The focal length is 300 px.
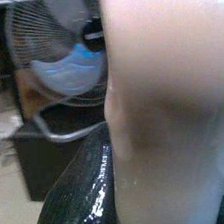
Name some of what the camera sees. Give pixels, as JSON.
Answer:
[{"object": "broom handle", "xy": [196, 77]}]

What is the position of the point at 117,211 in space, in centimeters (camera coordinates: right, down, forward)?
(0.1, 2.0, 6.1)

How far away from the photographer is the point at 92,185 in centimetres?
6.1

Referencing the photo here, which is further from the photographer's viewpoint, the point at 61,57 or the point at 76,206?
the point at 61,57

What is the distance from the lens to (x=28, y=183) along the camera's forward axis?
3.170ft

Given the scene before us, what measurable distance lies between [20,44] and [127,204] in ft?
2.52

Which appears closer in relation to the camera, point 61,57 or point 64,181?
point 64,181

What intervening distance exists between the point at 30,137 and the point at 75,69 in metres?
0.24

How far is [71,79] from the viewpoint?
82.4cm

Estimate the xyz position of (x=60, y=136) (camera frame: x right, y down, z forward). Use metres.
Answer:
(-0.144, 0.069, 0.851)

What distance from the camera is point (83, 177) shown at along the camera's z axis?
0.06 m

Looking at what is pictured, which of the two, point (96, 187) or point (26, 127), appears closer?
point (96, 187)

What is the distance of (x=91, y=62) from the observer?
82.1 cm

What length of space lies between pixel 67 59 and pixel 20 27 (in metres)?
0.14

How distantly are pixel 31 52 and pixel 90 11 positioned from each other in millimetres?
185

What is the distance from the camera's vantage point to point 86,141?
0.08m

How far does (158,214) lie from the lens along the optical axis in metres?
0.06

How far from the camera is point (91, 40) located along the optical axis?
2.517 ft
